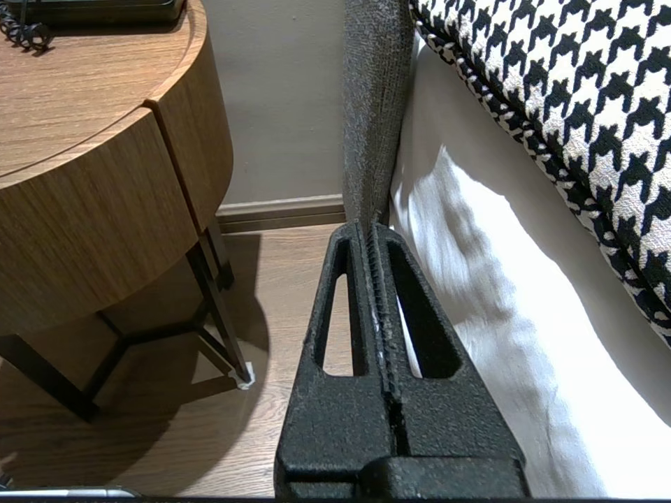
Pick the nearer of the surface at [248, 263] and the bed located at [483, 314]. The bed located at [483, 314]
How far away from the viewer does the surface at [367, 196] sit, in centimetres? 50.4 cm
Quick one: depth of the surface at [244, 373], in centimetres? 78.8 cm
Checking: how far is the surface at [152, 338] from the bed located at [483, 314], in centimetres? 67.2 cm
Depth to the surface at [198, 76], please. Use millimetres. 391 mm
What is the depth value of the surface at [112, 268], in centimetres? 37.4 cm
